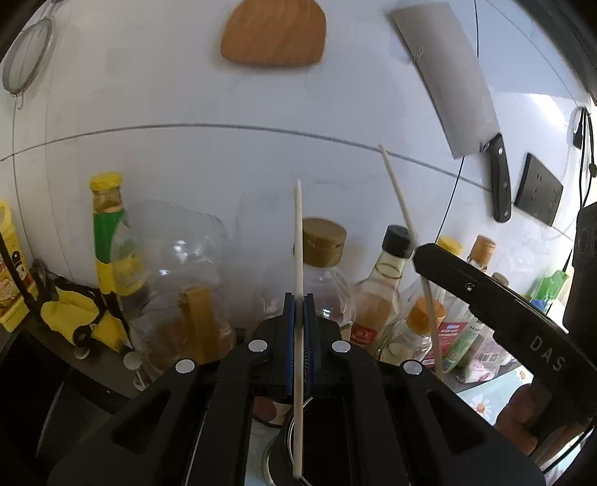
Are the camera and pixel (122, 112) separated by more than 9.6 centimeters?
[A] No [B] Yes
B
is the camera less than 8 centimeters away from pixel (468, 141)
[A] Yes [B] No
B
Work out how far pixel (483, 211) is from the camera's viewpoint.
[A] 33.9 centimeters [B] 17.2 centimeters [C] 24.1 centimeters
C
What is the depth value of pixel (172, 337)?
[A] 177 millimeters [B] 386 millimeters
A
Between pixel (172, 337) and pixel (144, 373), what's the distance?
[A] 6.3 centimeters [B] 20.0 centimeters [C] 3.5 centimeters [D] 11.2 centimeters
D
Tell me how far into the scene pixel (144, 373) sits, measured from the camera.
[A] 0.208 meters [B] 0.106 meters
A
